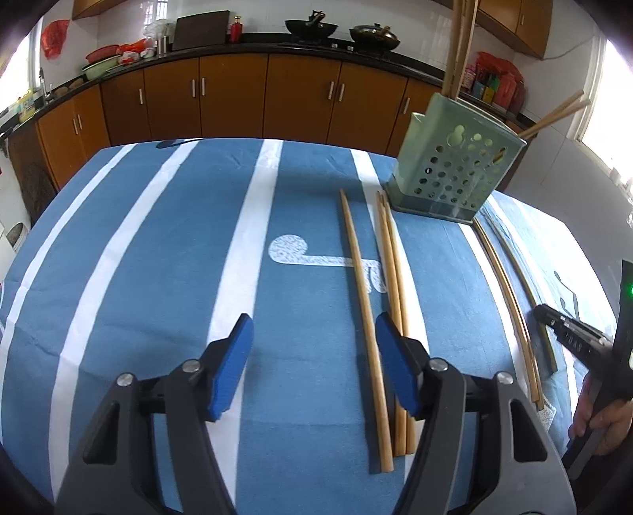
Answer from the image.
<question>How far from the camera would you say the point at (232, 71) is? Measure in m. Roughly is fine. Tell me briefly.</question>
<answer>Relative to the camera, the point at (232, 71) sits at a depth of 0.94 m.</answer>
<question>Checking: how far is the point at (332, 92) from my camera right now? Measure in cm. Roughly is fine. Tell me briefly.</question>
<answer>Along the camera's viewing axis, the point at (332, 92) is 109 cm out.</answer>
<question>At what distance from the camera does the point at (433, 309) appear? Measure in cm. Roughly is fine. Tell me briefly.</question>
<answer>The point at (433, 309) lies at roughly 19 cm from the camera.</answer>
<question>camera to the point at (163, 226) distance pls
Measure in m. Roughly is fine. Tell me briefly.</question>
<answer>The estimated depth of the point at (163, 226) from the camera is 0.20 m.</answer>
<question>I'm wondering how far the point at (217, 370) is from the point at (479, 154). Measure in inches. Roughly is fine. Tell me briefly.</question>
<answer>The point at (217, 370) lies at a distance from the point at (479, 154) of about 11 in.</answer>
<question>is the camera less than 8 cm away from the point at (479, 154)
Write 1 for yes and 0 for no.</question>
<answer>0</answer>
